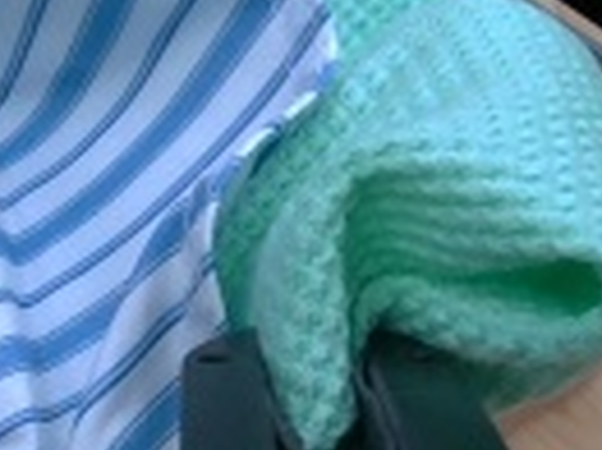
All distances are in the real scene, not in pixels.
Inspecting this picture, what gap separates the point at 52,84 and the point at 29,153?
0.034 feet

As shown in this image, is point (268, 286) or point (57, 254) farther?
point (57, 254)

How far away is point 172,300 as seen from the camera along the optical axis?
0.11 metres

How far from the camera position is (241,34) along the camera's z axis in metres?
0.12

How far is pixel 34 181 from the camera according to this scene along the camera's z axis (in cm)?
12.9

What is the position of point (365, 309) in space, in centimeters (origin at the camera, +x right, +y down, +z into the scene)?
(0.6, 0.8, 9.7)

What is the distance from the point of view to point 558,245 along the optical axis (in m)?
0.09

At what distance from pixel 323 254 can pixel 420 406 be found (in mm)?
17

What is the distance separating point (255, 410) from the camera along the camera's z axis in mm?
84

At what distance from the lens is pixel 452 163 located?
9.2 centimetres

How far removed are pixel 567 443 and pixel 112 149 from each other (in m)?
0.25

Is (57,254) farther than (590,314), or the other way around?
(57,254)

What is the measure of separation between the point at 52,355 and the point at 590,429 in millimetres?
261

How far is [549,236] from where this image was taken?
0.09m

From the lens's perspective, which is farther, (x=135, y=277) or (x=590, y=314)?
(x=135, y=277)

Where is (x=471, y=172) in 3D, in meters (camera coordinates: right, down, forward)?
(0.015, -0.004, 0.091)

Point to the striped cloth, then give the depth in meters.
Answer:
(52, 140), 0.132 meters

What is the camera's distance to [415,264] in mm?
96
